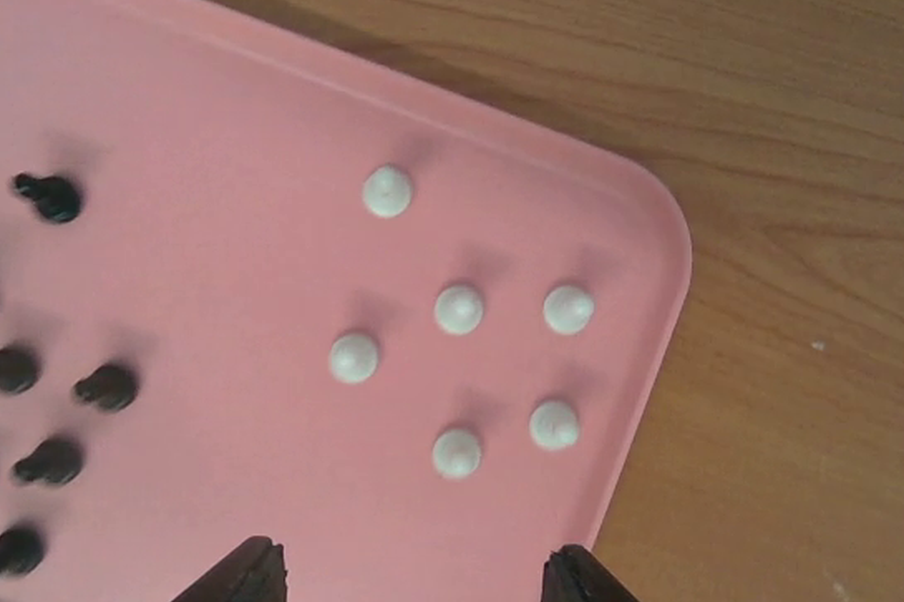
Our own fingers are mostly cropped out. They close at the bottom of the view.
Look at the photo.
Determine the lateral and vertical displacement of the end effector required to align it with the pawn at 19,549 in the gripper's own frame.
Left: 13.0 cm, then down: 7.7 cm

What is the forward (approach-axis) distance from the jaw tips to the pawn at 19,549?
8.6 cm

